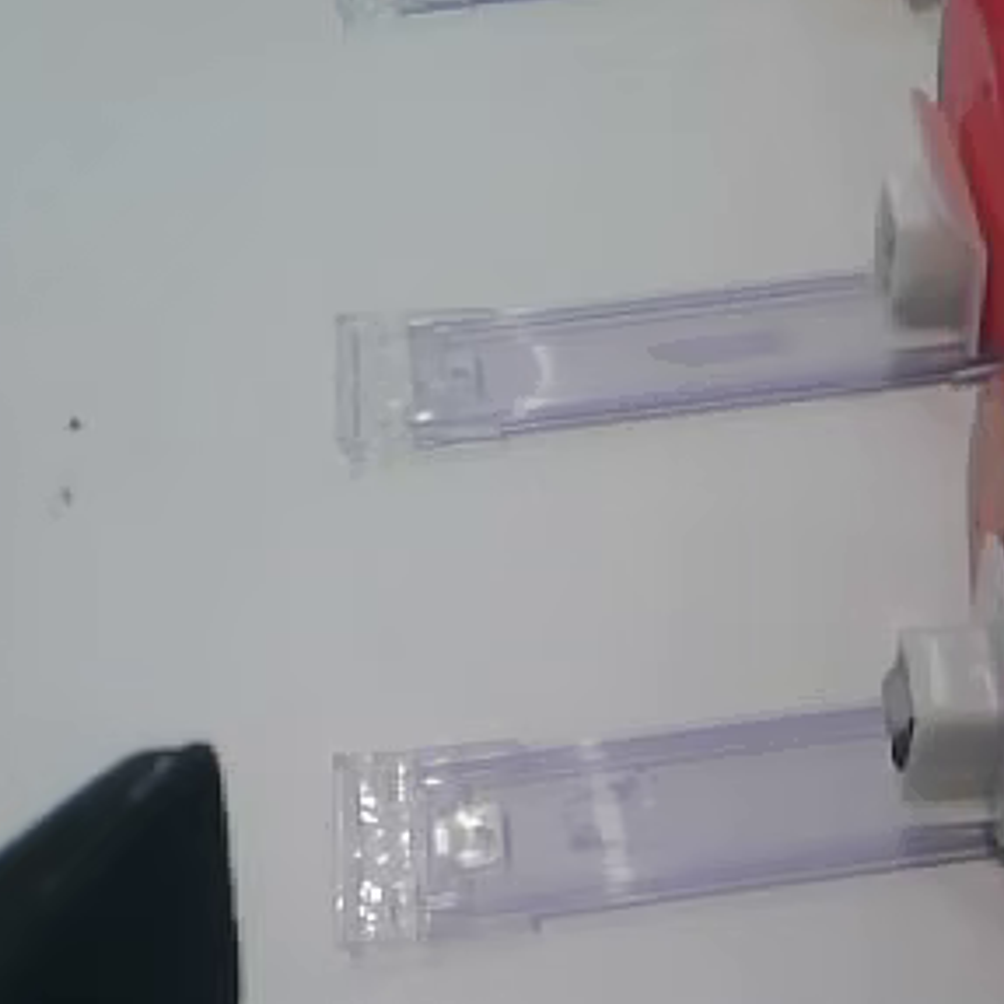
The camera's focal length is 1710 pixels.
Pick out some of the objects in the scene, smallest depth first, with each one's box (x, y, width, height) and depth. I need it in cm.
1. clear plastic rail: [336, 707, 661, 245]; 33.1 cm
2. clear plastic rail: [339, 273, 648, 192]; 39.8 cm

